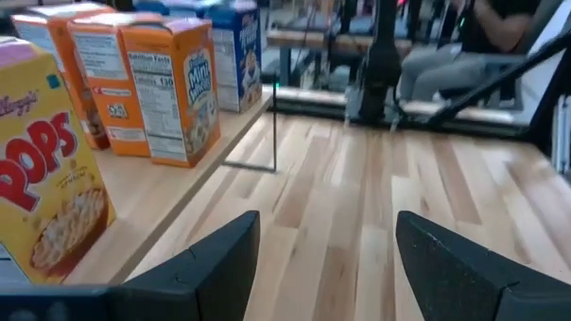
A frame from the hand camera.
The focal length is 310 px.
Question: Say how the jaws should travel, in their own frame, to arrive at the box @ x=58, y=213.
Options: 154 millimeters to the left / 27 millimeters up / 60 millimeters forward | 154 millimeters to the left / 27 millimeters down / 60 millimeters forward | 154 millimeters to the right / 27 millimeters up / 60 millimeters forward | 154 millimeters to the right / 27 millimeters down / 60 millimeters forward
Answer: 154 millimeters to the left / 27 millimeters down / 60 millimeters forward

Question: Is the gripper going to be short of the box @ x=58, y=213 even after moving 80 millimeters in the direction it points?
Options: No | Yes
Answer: No

